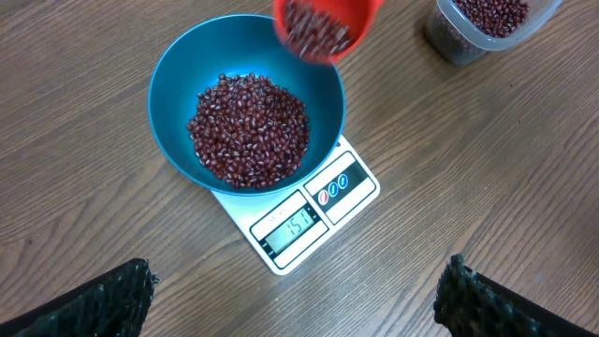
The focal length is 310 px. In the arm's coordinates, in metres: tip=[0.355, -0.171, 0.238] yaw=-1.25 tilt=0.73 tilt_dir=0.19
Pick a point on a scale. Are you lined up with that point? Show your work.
Scale: at (290, 219)
Spot straight below the gripper: (274, 259)
Offset right in the picture: about 0.016 m
Offset up in the picture: about 0.041 m
Picture right, in the arm's axes = (cos(yaw), sin(yaw)) = (cos(-1.25), sin(-1.25)) = (0.315, -0.949)
Picture up, in the arm's axes = (-sin(yaw), cos(yaw)) = (0.949, 0.315)
Move = offset right * picture right + offset up * picture up = 0.016 * (0.315, -0.949) + 0.041 * (0.949, 0.315) = (0.044, -0.002) m
Goal = tip + move = (0.355, -0.171) + (0.044, -0.002) = (0.399, -0.173) m
Length of the move = sqrt(0.044^2 + (-0.002)^2) = 0.044 m
Lined up (within 0.02 m)? 0.044 >= 0.02, so no
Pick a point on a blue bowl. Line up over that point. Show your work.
Blue bowl: at (231, 46)
Spot straight below the gripper: (274, 259)
Offset right in the picture: about -0.051 m
Offset up in the picture: about 0.205 m
Picture right, in the arm's axes = (cos(yaw), sin(yaw)) = (cos(-1.25), sin(-1.25)) = (0.315, -0.949)
Picture up, in the arm's axes = (-sin(yaw), cos(yaw)) = (0.949, 0.315)
Move = offset right * picture right + offset up * picture up = -0.051 * (0.315, -0.949) + 0.205 * (0.949, 0.315) = (0.178, 0.113) m
Goal = tip + move = (0.355, -0.171) + (0.178, 0.113) = (0.533, -0.058) m
Length of the move = sqrt(0.178^2 + 0.113^2) = 0.211 m
Lined up already (within 0.02 m)? 0.211 >= 0.02, so no
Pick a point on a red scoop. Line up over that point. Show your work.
Red scoop: at (362, 15)
Spot straight below the gripper: (274, 259)
Offset right in the picture: about 0.043 m
Offset up in the picture: about 0.146 m
Picture right, in the arm's axes = (cos(yaw), sin(yaw)) = (cos(-1.25), sin(-1.25)) = (0.315, -0.949)
Picture up, in the arm's axes = (-sin(yaw), cos(yaw)) = (0.949, 0.315)
Move = offset right * picture right + offset up * picture up = 0.043 * (0.315, -0.949) + 0.146 * (0.949, 0.315) = (0.152, 0.005) m
Goal = tip + move = (0.355, -0.171) + (0.152, 0.005) = (0.507, -0.166) m
Length of the move = sqrt(0.152^2 + 0.005^2) = 0.152 m
Lined up already (within 0.02 m)? 0.152 >= 0.02, so no
